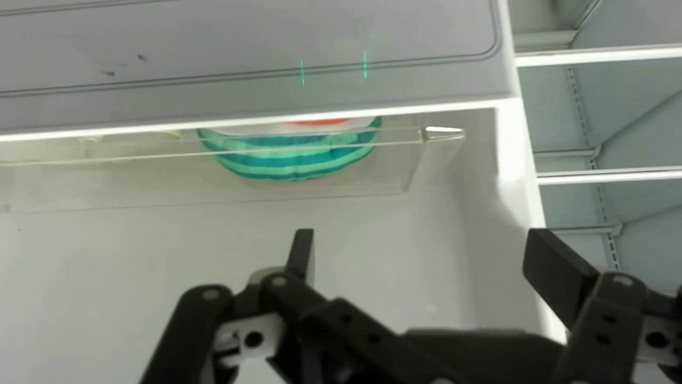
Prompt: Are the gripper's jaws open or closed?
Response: They are open.

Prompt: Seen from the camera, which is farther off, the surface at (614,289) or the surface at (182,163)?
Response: Farther: the surface at (182,163)

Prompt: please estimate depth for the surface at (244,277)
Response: I'd estimate 309 millimeters.

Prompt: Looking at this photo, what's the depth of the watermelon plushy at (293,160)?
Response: I'd estimate 269 millimeters.

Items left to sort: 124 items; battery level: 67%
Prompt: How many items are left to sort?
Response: There are 124 items left to sort.

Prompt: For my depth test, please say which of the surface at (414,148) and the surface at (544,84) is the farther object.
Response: The surface at (544,84) is the farther one.

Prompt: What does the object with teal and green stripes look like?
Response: It looks like a soft watermelon slice with a striped rind.

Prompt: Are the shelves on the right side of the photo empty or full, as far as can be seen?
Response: They look empty.

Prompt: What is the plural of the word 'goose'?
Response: The plural of 'goose' is 'geese'.

